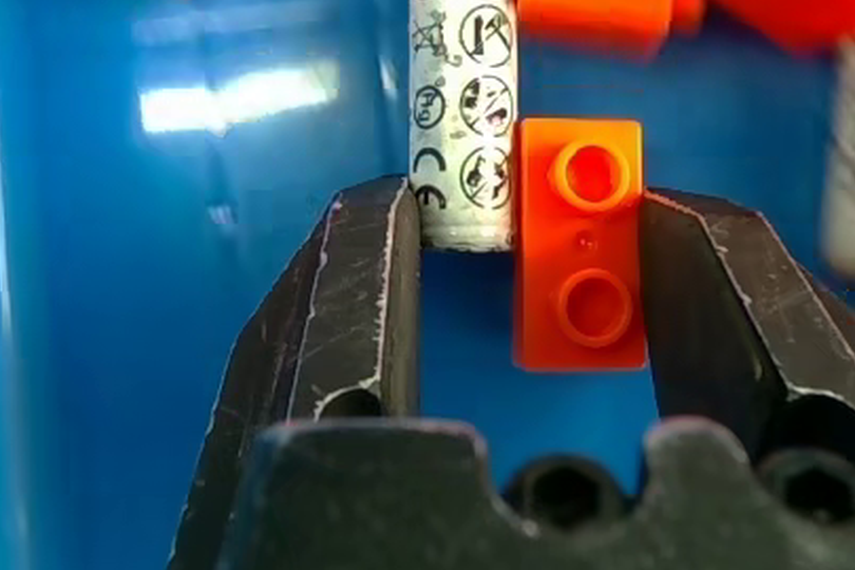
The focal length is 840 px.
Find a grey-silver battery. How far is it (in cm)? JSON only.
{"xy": [461, 58], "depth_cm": 10.7}
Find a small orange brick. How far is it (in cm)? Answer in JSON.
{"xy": [577, 243], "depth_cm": 10.7}
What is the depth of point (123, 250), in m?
0.11
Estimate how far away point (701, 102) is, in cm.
11.5
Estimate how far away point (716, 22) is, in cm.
11.7
